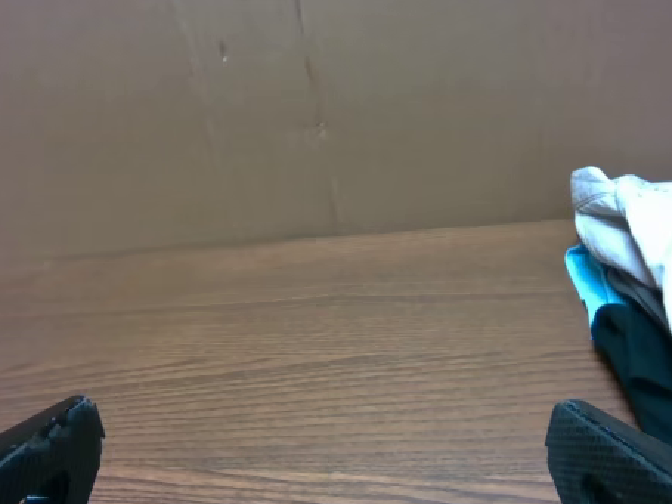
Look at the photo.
The distance between the lens and the spot at pixel (21, 392) is 43.2 cm.
From where the picture was taken, the spot at pixel (406, 346) is about 41.5 cm away.
Between the spot at pixel (432, 345) and the spot at pixel (412, 164), the one lying at greater depth is the spot at pixel (412, 164).
The direct distance between the spot at pixel (412, 164) and the spot at pixel (406, 346) works out to 27.2 cm.
The camera's distance to the spot at pixel (622, 306) comes out to 37.1 cm.
